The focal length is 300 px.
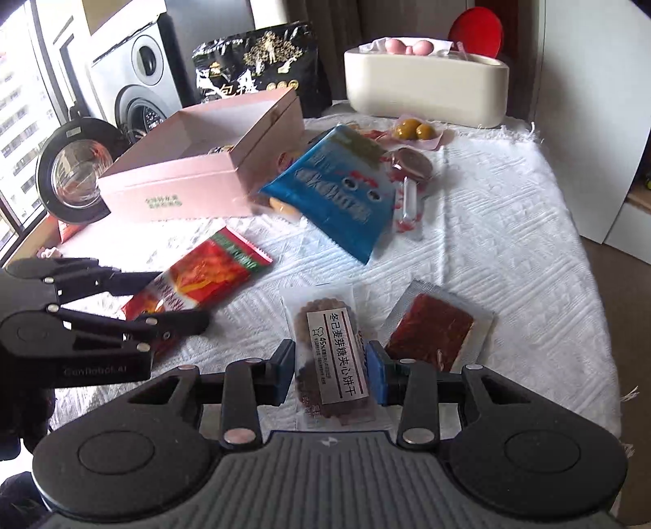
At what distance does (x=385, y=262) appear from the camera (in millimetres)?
215

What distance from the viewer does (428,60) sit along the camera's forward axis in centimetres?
30.5

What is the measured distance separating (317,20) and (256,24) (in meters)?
0.13

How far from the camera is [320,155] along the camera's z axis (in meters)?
0.24

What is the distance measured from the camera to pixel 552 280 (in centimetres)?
18.3

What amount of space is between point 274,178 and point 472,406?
0.29 metres

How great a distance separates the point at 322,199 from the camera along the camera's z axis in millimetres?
216

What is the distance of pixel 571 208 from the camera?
0.82 m

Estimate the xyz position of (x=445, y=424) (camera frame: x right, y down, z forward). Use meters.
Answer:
(0.055, 0.071, 0.123)

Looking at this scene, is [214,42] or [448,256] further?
[214,42]

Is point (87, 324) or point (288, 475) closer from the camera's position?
point (288, 475)

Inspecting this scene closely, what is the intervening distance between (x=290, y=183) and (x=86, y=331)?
0.551 feet

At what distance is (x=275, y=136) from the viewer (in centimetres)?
29.7

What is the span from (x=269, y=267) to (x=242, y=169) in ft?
0.30

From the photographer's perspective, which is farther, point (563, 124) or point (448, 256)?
point (563, 124)

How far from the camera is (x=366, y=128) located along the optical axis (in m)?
0.37

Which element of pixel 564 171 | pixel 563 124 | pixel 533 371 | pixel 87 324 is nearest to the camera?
pixel 87 324

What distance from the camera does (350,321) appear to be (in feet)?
0.47

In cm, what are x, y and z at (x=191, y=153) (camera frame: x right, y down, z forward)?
(-20.9, -18.3, 40.2)

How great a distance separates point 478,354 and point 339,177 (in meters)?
0.16

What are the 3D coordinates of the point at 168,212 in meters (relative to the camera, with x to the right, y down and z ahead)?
(-0.166, -0.065, 0.280)

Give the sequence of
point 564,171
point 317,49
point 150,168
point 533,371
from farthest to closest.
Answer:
1. point 564,171
2. point 317,49
3. point 150,168
4. point 533,371

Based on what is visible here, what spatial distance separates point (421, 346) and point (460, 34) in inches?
29.20
